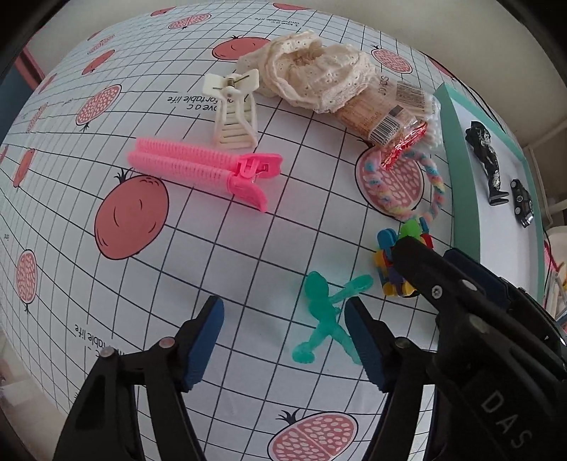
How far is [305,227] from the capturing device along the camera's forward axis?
5.92 inches

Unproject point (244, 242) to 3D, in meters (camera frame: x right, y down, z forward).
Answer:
(-0.026, 0.003, 0.144)

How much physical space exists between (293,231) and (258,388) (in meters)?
0.113

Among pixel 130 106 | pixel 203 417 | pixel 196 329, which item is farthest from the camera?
pixel 130 106

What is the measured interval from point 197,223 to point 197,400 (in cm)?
12.7

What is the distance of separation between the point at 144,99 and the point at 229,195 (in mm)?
145

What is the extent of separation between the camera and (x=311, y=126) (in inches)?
6.71

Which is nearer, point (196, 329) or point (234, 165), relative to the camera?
point (196, 329)

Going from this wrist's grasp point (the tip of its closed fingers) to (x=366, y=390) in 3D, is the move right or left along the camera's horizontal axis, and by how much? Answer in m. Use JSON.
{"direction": "right", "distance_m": 0.065}

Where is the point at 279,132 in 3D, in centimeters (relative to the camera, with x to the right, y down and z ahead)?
(-0.3, -8.7, 16.3)

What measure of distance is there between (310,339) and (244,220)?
9.3cm

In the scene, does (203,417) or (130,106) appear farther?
(130,106)

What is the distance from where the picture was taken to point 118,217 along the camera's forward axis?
129 millimetres

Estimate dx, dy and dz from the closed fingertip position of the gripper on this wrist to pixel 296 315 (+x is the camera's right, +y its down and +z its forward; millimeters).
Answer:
(9, 16, 7)

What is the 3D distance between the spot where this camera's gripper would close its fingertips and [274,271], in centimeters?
1.9

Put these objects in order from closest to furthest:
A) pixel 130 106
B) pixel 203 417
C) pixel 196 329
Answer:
pixel 196 329 < pixel 203 417 < pixel 130 106

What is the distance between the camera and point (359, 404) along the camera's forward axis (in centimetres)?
12.6

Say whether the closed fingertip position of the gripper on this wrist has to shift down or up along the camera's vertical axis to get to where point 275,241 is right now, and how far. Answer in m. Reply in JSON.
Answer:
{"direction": "up", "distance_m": 0.033}

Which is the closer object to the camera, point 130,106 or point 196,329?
point 196,329

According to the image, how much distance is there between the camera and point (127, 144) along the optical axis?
0.456 ft

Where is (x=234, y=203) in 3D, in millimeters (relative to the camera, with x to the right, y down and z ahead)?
(-35, -25, 149)

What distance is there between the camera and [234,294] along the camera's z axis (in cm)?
13.6

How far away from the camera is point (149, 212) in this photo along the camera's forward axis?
0.137 m

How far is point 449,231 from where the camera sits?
0.165 metres

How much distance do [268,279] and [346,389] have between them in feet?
0.341

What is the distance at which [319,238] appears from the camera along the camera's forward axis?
15.0cm
